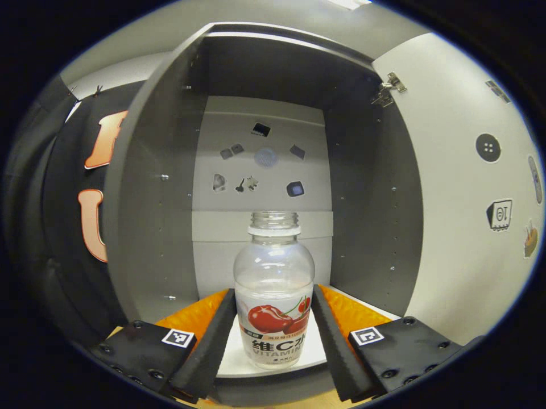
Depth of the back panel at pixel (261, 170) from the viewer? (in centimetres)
45.2 cm
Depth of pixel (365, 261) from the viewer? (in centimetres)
33.7 cm
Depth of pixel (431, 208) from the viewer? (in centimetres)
19.2 cm
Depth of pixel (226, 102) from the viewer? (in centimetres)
44.0 cm
